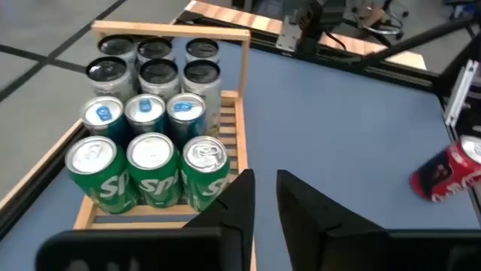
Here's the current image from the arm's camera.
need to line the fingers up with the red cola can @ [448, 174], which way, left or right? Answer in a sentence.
Aligning the TCP with the red cola can @ [448, 174] requires a shift to the right.
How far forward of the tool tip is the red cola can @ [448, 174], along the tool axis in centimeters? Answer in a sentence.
Projected onto the approach axis, the distance from the fingertips to the red cola can @ [448, 174] comes to 24.9 cm.
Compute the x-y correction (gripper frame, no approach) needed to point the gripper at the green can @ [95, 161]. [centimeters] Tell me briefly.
Go 18.7 cm left and 7.1 cm down.
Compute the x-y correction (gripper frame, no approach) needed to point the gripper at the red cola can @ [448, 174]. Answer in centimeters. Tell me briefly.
Go 32.1 cm right and 13.3 cm down.
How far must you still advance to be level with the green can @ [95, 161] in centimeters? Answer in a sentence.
To be level with the green can @ [95, 161], the gripper must still advance 16.5 cm.
